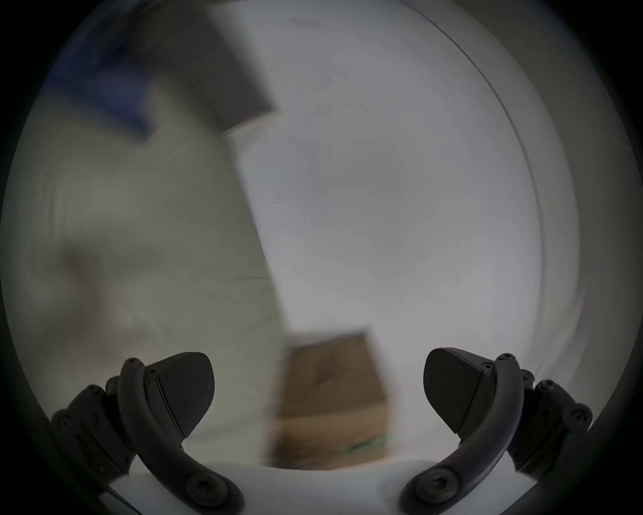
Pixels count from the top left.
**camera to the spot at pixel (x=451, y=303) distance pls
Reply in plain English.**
It's 1.118 m away.

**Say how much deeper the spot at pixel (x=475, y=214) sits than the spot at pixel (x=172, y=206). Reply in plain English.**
Close to 0.710 m.

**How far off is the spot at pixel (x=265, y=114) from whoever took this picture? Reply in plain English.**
0.954 m.

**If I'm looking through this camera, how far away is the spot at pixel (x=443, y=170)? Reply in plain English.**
About 1.060 m from the camera.

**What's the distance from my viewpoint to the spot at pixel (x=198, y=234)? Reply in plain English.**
0.475 m.

